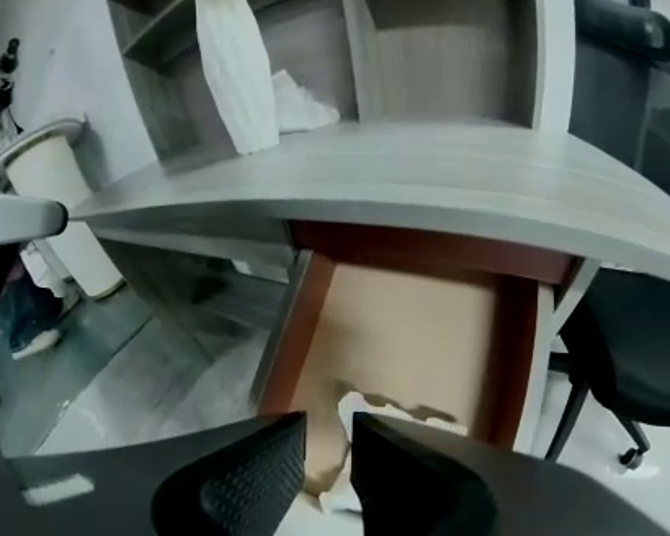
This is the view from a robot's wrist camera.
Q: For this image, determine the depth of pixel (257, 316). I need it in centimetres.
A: 69 cm.
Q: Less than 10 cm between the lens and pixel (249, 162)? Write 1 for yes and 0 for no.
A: 0
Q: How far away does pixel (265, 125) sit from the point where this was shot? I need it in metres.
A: 0.26 m.
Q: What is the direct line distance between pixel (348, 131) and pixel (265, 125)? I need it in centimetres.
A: 10 cm.
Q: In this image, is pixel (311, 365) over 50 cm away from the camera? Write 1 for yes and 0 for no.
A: 0
